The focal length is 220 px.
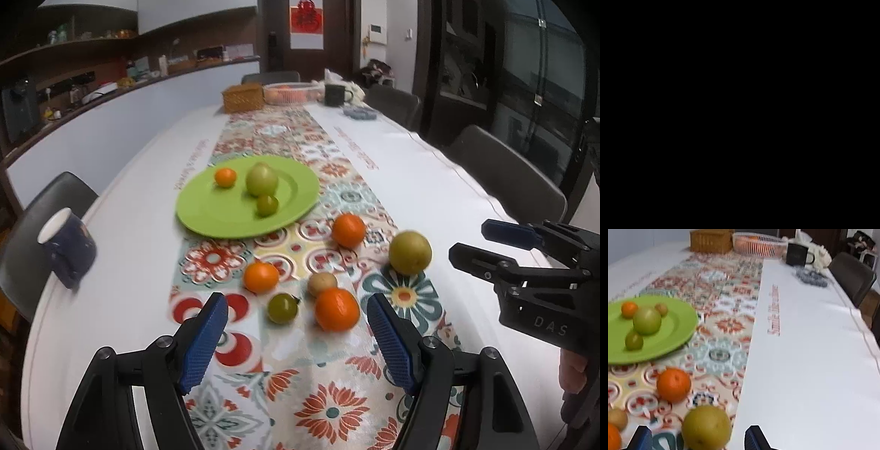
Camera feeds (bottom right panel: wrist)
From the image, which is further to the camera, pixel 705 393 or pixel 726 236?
pixel 726 236

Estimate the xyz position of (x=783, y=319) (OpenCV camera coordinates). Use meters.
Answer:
(0.083, -0.042, 0.451)

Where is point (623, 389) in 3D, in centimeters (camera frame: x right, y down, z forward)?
(-15.3, 6.2, 24.5)

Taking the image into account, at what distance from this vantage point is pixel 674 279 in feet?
1.925

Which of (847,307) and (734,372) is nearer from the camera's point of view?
(734,372)

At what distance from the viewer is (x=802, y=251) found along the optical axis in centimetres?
81.3

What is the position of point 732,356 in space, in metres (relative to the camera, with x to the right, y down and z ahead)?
(-0.018, 0.026, 0.330)

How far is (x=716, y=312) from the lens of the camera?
436mm

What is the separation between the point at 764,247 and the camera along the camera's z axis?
87.2 centimetres

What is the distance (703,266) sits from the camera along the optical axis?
0.706m

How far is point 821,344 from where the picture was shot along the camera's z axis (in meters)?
0.399

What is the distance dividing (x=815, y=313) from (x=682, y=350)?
1.091ft

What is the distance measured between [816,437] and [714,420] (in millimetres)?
132

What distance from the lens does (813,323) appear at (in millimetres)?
462

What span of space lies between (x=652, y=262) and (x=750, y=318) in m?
0.518

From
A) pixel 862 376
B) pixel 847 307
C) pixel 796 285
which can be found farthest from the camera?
pixel 796 285

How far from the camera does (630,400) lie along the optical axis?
233 mm

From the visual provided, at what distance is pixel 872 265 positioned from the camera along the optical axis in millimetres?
1745

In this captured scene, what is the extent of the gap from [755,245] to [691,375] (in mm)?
758

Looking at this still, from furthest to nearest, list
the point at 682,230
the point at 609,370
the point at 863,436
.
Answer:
the point at 682,230
the point at 609,370
the point at 863,436

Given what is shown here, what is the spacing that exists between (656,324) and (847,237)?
2.233m

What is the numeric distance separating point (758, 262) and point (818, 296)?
12.26 inches

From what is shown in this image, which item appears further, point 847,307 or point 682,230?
point 682,230
